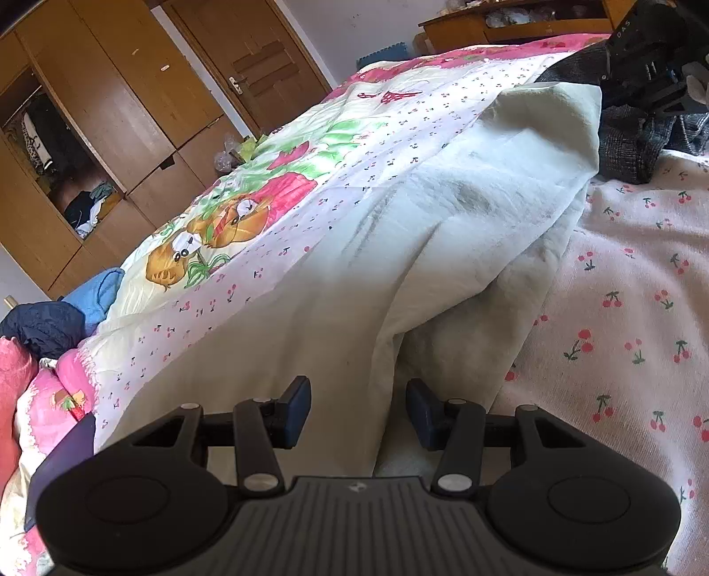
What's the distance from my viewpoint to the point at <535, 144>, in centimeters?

Close to 22.6 centimeters.

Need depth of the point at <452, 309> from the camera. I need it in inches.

The depth is 6.6 inches.

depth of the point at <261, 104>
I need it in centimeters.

232.5 centimeters.

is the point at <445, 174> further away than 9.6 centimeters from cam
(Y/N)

Y

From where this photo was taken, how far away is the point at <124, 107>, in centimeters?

Somewhere near 132.9 centimeters.

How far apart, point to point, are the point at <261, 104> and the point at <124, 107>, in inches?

I get 49.9 inches.

